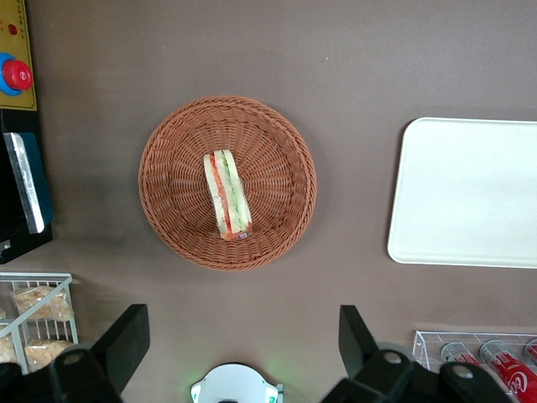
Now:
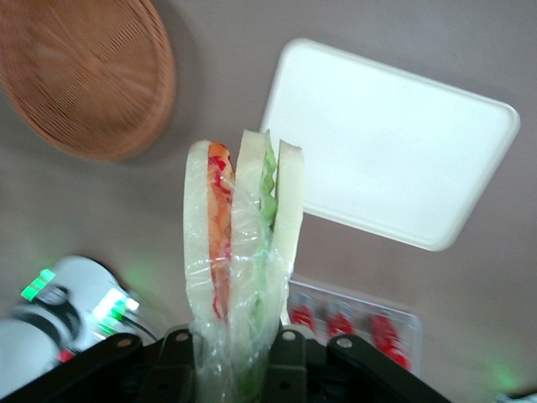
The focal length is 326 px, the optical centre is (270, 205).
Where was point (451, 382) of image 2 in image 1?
out of view
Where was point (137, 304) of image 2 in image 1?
[283, 396]
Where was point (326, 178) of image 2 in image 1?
[456, 228]
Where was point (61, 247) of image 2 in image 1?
[205, 358]
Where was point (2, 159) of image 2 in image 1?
[143, 288]
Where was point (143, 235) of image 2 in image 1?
[287, 325]
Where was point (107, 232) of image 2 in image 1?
[250, 331]
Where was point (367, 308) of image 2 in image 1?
[521, 341]
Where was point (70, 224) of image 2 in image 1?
[212, 333]
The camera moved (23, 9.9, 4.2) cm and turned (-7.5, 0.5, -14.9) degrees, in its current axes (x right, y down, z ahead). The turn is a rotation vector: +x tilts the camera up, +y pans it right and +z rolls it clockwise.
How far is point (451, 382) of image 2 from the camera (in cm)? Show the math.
Match in image 1: out of view, so can't triangulate
Estimated depth ≈ 70.7 cm
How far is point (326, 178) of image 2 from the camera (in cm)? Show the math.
Match in image 1: (456, 228)
Lens distortion: small
Corrected for the turn = (456, 228) rotated by (7.5, -0.5, 14.9) degrees = (444, 232)
Shift in x = 444 - 326 = 118 px
Pixels from centre = 444 - 270 = 174 px
Depth = (focal length · move right - pixels from centre · move ahead) / shift = (326 · 23 - 174 · 4.2) / 118 = (7498 - 730.8) / 118 = 6767.2 / 118 = 57.3 cm
